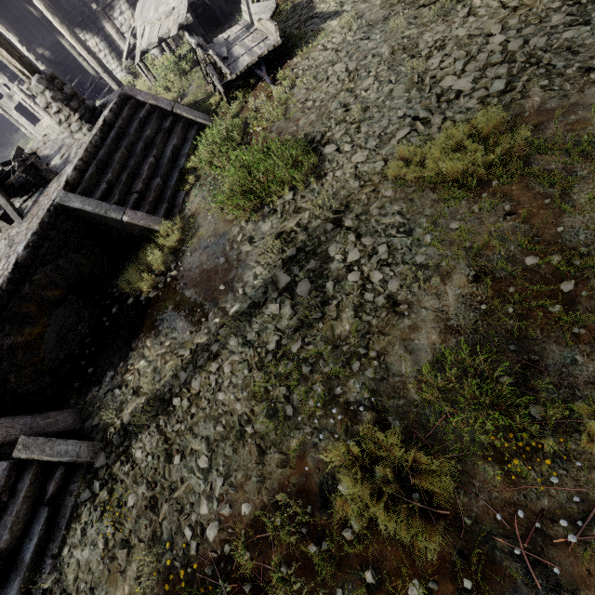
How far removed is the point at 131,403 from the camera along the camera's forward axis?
4688 millimetres

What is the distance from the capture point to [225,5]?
39.1ft

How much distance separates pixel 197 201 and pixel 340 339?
485 cm

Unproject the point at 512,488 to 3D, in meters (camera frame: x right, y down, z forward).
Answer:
(1.78, 1.58, 2.46)

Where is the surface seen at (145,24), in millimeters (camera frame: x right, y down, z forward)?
(-5640, -10125, 11039)

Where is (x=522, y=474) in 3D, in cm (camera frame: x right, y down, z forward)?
(188, 148, 249)

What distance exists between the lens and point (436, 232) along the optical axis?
12.1ft

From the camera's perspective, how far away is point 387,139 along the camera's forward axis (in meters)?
4.82

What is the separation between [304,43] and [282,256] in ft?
21.5

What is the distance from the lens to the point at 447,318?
126 inches

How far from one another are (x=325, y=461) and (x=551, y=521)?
1.88m

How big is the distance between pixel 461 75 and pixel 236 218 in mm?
4367

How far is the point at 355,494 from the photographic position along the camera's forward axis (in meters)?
2.67

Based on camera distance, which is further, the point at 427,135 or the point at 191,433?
the point at 427,135

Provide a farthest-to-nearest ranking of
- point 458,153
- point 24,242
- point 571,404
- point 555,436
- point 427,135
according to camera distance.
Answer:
point 24,242
point 427,135
point 458,153
point 555,436
point 571,404

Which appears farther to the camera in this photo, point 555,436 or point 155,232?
point 155,232

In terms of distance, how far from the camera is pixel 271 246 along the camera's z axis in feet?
15.6

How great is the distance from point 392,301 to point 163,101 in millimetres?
8092

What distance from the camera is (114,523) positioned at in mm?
3848

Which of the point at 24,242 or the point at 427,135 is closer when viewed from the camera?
the point at 427,135

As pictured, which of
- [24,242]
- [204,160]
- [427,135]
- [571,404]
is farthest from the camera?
[204,160]

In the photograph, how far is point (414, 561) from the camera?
97.7 inches

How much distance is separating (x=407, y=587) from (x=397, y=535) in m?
0.40
